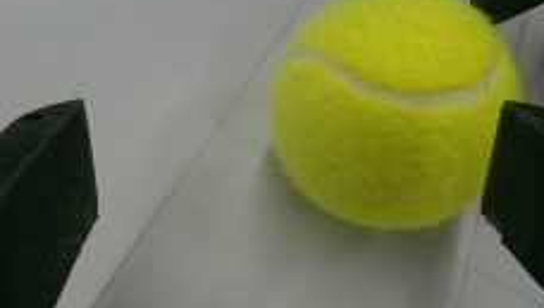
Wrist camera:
Checking: how far is point (182, 306) from my camera right now? Tell me briefly.
=> Maybe 13.3 cm.
depth of point (220, 99)
Tell me briefly.
=> Point (220, 99) sits about 17.6 cm away.
Estimate how far from the lens point (533, 142) is. Tell me briefly.
=> The camera is 9.0 cm from point (533, 142).
In three-dimensional space, how far apart are point (101, 139) and point (53, 63)? Tell me briefly.
=> My estimate is 3.2 cm.
